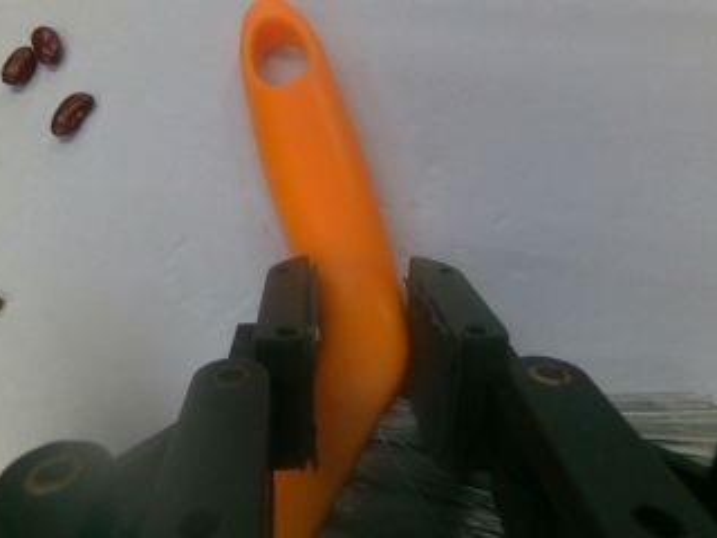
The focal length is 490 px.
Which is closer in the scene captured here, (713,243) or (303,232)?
(303,232)

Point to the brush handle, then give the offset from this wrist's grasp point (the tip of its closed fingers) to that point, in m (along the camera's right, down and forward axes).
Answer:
[323,169], offset (-0.006, -0.026, -0.016)

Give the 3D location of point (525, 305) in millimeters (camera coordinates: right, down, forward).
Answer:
(38, 9, 116)

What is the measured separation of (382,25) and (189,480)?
0.441 ft

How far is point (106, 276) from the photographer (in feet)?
0.412

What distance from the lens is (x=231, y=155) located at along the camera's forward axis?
13.4 cm

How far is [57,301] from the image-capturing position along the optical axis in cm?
12.5

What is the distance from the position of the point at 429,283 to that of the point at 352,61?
0.274ft

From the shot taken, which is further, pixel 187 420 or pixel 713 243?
pixel 713 243

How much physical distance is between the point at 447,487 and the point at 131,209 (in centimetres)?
10.6

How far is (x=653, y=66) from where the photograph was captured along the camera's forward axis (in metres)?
0.132

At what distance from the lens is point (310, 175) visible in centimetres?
9.7

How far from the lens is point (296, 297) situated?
8.1cm

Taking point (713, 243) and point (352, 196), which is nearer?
point (352, 196)

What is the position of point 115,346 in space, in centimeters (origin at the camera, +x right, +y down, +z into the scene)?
(-6.2, 2.0, 12.0)

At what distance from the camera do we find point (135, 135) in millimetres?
138

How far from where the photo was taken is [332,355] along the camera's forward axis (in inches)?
3.47

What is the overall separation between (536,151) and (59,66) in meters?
0.148
